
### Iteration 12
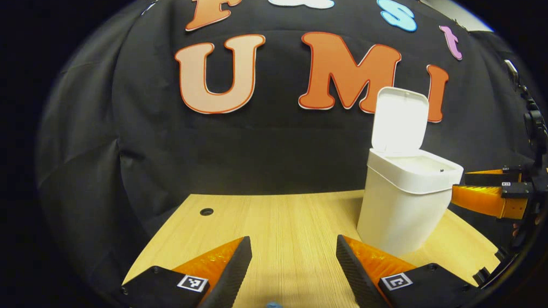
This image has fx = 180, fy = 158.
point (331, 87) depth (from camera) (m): 0.410

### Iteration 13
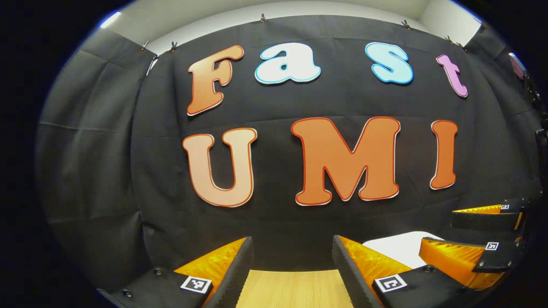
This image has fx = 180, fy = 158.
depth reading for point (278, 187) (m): 0.535
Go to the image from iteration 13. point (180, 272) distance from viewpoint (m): 0.070
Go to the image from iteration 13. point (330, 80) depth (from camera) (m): 0.512
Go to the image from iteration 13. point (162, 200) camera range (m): 0.579
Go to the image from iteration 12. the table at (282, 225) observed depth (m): 0.390
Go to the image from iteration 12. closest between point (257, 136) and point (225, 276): point (225, 276)
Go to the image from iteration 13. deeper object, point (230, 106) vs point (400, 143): point (230, 106)
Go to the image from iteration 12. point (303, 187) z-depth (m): 0.522
